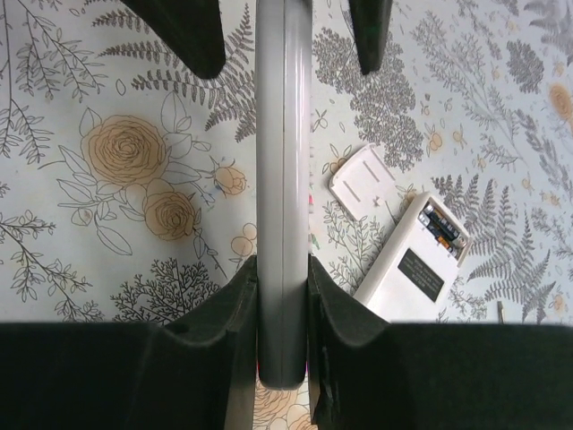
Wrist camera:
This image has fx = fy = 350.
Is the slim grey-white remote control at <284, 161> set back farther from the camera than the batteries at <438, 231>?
No.
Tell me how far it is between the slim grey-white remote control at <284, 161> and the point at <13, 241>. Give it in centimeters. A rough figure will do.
Roughly 14 cm.
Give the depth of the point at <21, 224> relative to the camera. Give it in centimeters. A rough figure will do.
16 cm, roughly.
